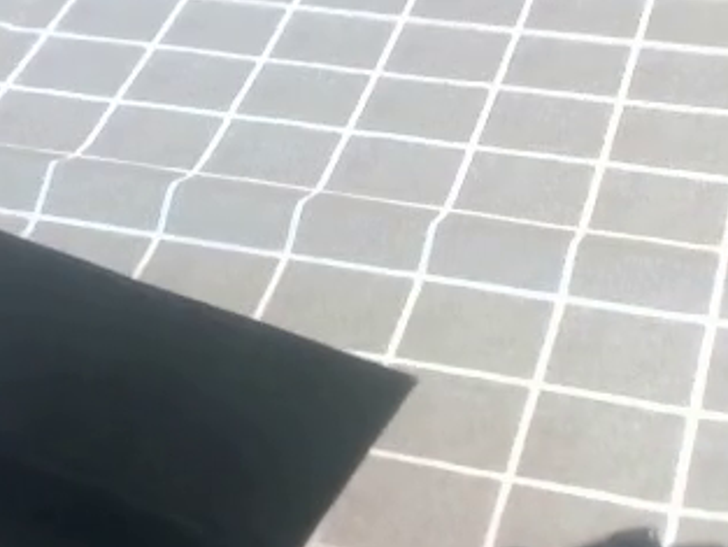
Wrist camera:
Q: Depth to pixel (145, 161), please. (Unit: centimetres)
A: 53.6 centimetres
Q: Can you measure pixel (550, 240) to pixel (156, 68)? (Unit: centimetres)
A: 19.0 centimetres
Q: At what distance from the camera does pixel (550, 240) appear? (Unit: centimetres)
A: 49.2 centimetres
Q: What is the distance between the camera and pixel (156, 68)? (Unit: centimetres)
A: 58.3 centimetres
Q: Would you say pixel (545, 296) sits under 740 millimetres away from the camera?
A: Yes
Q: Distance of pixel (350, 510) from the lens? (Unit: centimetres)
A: 40.4 centimetres
